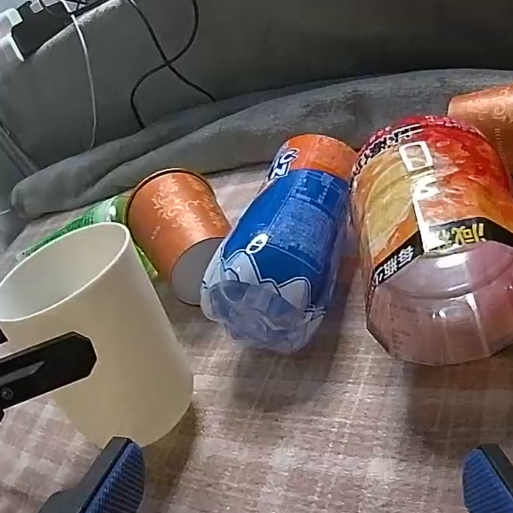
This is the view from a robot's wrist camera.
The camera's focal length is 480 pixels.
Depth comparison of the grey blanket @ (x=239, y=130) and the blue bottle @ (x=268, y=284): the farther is the grey blanket.
